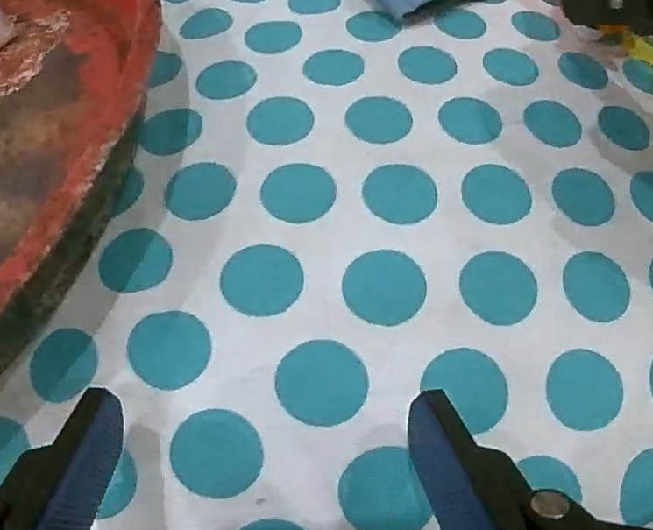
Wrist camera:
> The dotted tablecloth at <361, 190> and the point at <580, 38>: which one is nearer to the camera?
the dotted tablecloth at <361, 190>
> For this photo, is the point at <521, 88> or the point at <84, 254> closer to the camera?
the point at <84, 254>
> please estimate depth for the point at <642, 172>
roughly 17.6 cm
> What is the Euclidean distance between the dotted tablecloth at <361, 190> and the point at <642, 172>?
roughly 10.9 cm
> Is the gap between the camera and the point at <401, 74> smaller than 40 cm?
yes
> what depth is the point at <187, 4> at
roughly 23.4 cm
